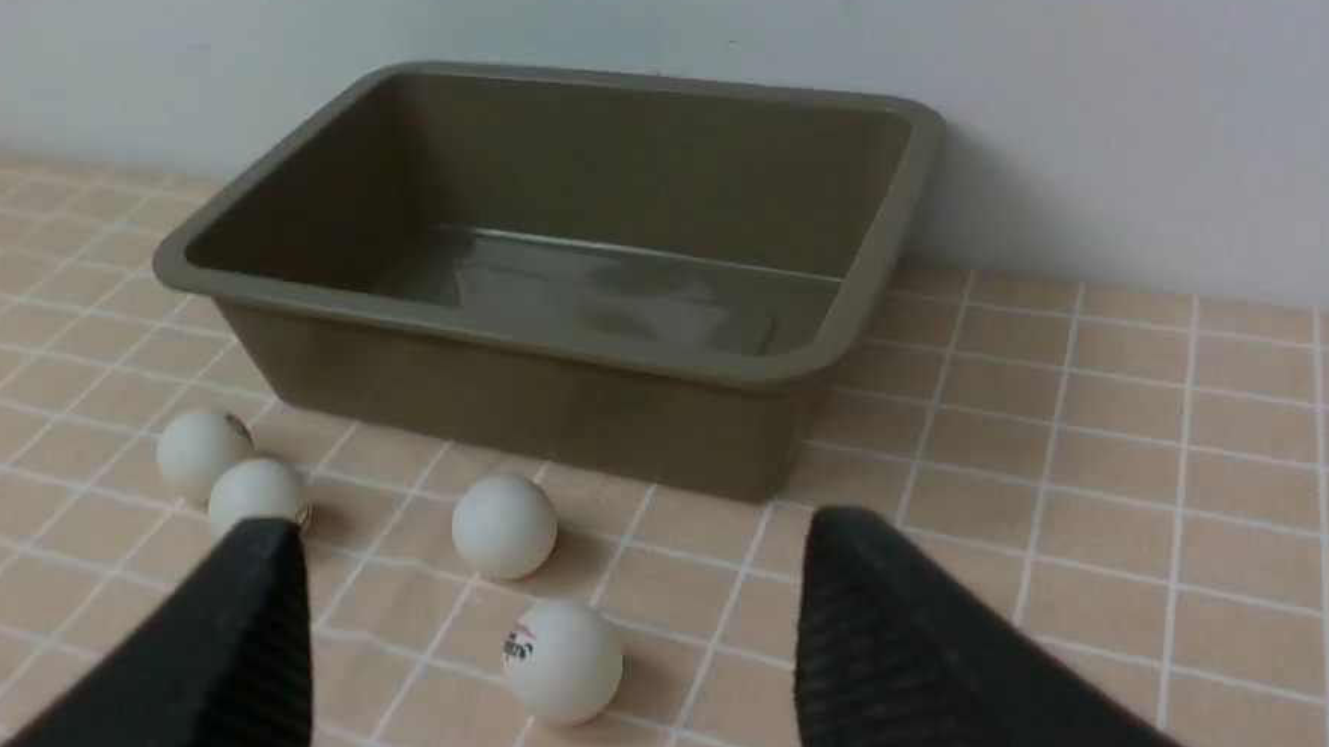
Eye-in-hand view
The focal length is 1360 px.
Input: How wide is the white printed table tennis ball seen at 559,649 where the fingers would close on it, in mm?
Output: 39 mm
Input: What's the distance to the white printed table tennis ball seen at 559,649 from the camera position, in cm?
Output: 44.5 cm
